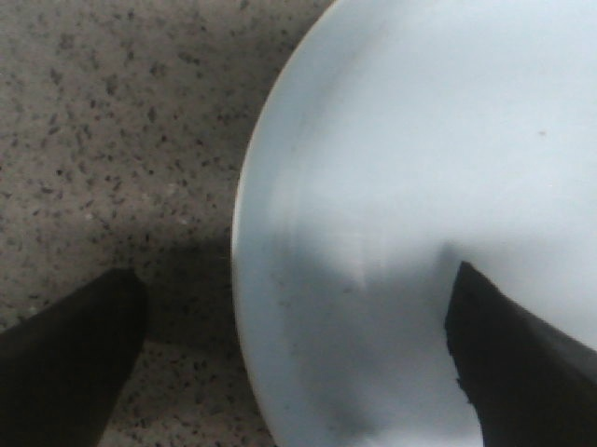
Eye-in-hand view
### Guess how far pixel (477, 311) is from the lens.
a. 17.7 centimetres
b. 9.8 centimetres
b

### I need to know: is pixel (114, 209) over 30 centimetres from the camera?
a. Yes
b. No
b

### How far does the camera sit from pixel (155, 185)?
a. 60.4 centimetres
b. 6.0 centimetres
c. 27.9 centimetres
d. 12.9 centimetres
d

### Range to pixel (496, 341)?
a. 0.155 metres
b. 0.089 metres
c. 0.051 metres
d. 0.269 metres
b

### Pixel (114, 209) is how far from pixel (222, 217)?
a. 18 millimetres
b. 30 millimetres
b

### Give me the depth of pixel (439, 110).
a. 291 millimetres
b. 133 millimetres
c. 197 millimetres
b

